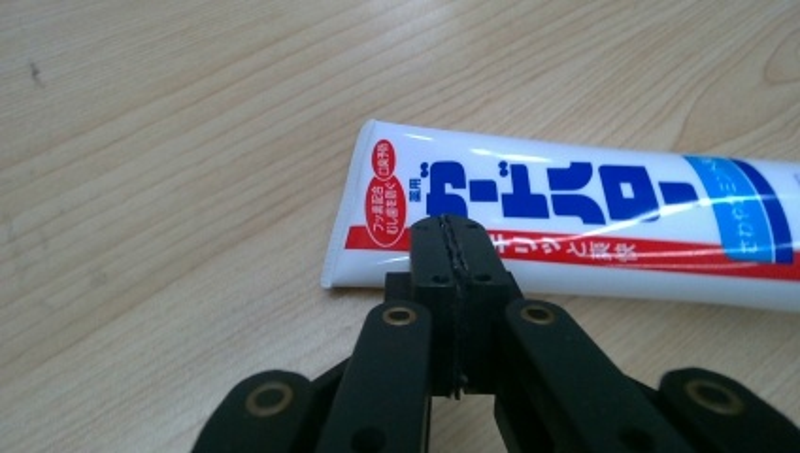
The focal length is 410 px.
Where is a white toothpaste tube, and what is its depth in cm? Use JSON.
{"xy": [612, 221], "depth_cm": 11.8}
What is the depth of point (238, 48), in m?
0.169
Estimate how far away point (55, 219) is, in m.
0.137
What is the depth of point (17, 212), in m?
0.139
